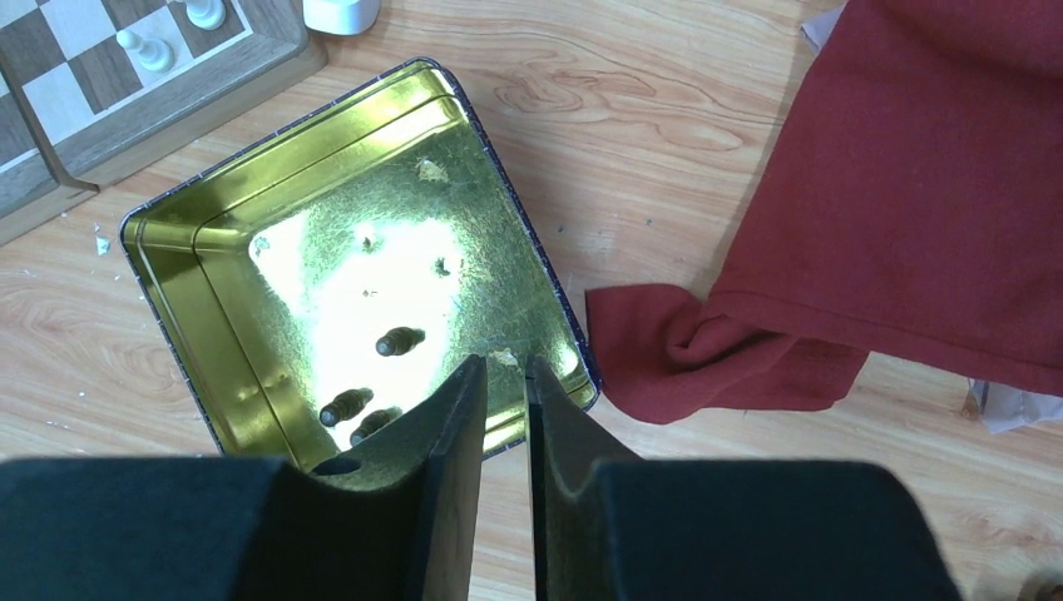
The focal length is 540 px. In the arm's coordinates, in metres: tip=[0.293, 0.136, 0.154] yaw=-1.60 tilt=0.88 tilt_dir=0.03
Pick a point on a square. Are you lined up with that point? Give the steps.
Square: pixel (75, 25)
Where the gripper would land, going straight down: (532, 338)
Error right in the picture ~ -0.231 m
Error up in the picture ~ 0.158 m
Picture right, in the arm's axes = (cos(yaw), sin(yaw)) = (cos(-1.60), sin(-1.60)) = (-0.029, -1.000)
Picture up, in the arm's axes = (-sin(yaw), cos(yaw)) = (1.000, -0.029)
Move = error right * picture right + error up * picture up = -0.231 * (-0.029, -1.000) + 0.158 * (1.000, -0.029) = (0.165, 0.226) m
Target = tip + move = (0.293, 0.136) + (0.165, 0.226) = (0.458, 0.362) m
Length of the move = sqrt(0.165**2 + 0.226**2) = 0.280 m
Lined up (within 0.02 m)? 0.280 >= 0.02, so no
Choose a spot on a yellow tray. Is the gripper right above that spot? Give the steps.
Yellow tray: pixel (352, 232)
Where the gripper would land, going straight down: (532, 338)
Error right in the picture ~ -0.097 m
Error up in the picture ~ 0.056 m
Picture right, in the arm's axes = (cos(yaw), sin(yaw)) = (cos(-1.60), sin(-1.60)) = (-0.029, -1.000)
Picture up, in the arm's axes = (-sin(yaw), cos(yaw)) = (1.000, -0.029)
Move = error right * picture right + error up * picture up = -0.097 * (-0.029, -1.000) + 0.056 * (1.000, -0.029) = (0.059, 0.095) m
Target = tip + move = (0.293, 0.136) + (0.059, 0.095) = (0.352, 0.231) m
Length of the move = sqrt(0.059**2 + 0.095**2) = 0.112 m
Lined up (within 0.02 m)? 0.112 >= 0.02, so no
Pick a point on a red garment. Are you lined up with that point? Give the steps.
Red garment: pixel (895, 259)
Where the gripper would land, going straight down: (532, 338)
Error right in the picture ~ 0.148 m
Error up in the picture ~ 0.036 m
Picture right, in the arm's axes = (cos(yaw), sin(yaw)) = (cos(-1.60), sin(-1.60)) = (-0.029, -1.000)
Picture up, in the arm's axes = (-sin(yaw), cos(yaw)) = (1.000, -0.029)
Move = error right * picture right + error up * picture up = 0.148 * (-0.029, -1.000) + 0.036 * (1.000, -0.029) = (0.032, -0.149) m
Target = tip + move = (0.293, 0.136) + (0.032, -0.149) = (0.325, -0.013) m
Length of the move = sqrt(0.032**2 + (-0.149)**2) = 0.152 m
Lined up (within 0.02 m)? 0.152 >= 0.02, so no
